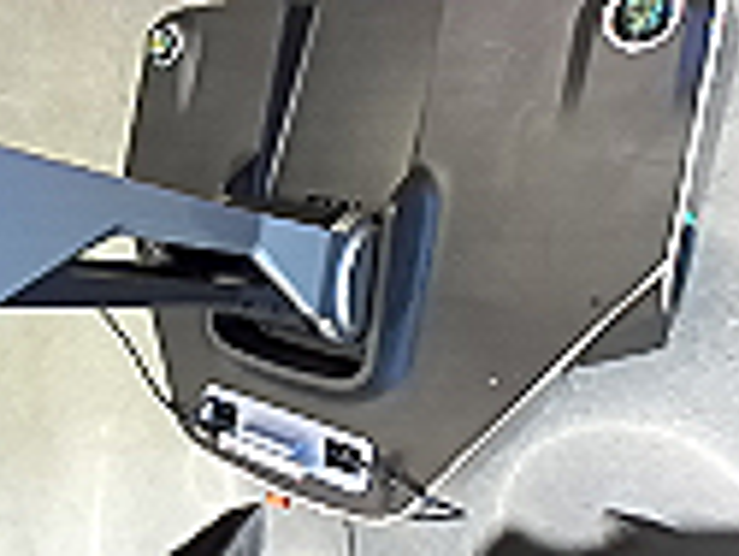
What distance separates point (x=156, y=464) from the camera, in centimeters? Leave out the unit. 115
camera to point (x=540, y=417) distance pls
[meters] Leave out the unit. 0.72
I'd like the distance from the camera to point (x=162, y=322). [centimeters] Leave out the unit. 66
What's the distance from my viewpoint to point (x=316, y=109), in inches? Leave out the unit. 24
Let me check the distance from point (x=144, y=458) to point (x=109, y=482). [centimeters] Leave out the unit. 15
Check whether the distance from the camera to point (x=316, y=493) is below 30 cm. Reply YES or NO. NO
